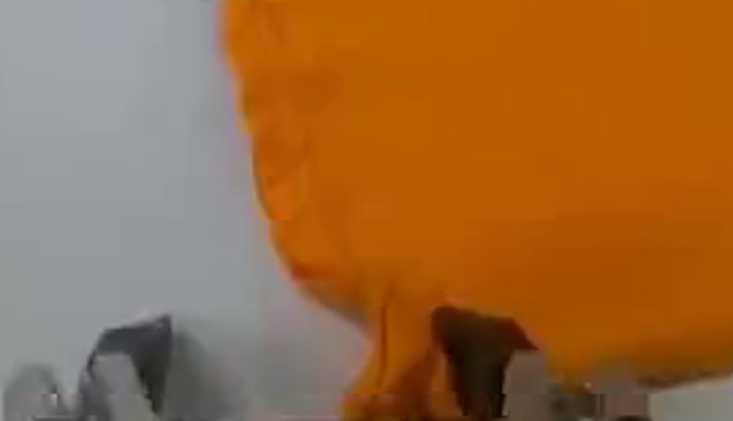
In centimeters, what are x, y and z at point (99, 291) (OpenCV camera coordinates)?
(-7.4, 2.2, 24.3)

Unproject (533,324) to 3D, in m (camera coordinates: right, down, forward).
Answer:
(0.042, 0.028, 0.239)

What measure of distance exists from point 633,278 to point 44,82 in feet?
0.68

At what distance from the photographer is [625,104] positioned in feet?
1.02

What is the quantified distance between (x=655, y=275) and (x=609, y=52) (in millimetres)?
111

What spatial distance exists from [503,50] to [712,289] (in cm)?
12.3

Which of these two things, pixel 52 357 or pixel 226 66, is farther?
pixel 226 66

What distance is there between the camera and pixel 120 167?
28.2 centimetres

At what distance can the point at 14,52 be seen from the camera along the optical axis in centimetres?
32.9

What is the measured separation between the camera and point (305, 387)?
0.738 ft

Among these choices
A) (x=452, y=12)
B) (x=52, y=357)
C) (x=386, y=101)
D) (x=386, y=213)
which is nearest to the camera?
(x=52, y=357)

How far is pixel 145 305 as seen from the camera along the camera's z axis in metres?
0.24

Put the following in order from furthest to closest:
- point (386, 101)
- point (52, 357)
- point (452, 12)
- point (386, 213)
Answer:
point (452, 12)
point (386, 101)
point (386, 213)
point (52, 357)

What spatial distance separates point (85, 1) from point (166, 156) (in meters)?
0.11

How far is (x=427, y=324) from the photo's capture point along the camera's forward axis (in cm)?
22.9

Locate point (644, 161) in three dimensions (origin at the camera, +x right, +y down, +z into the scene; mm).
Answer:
(85, -16, 290)

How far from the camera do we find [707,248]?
263mm

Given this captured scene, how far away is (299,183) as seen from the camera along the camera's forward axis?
0.28 metres

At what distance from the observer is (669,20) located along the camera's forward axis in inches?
13.82

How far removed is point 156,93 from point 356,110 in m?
0.07

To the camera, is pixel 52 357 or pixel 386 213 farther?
pixel 386 213

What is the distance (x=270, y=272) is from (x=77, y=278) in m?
0.05
